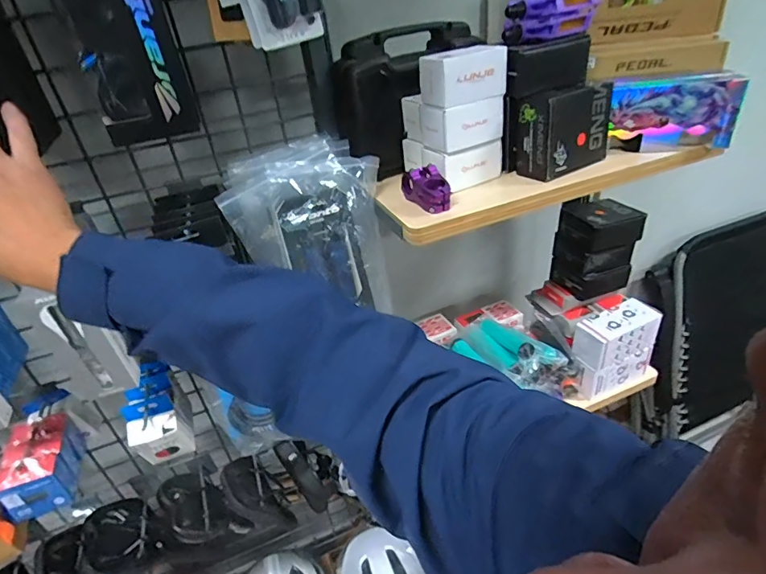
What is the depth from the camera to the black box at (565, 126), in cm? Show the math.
Edge pixels: (505, 130), (608, 130)
Actual span across the line of sight ≈ 15.0 cm
Apparent span = 608 − 505 = 103 px
Focal length ≈ 450 px
Distance from the camera = focal length × actual span ÷ apparent span = 450 × 15.0 ÷ 103 = 65.5 cm
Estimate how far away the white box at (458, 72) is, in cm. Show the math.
Edge pixels: (419, 85), (507, 68)
Actual span across the line of sight ≈ 12.1 cm
Apparent span = √((507 − 419)² + (85 − 68)²) = 90 px
Distance from the camera = focal length × actual span ÷ apparent span = 450 × 12.1 ÷ 90 = 60.5 cm
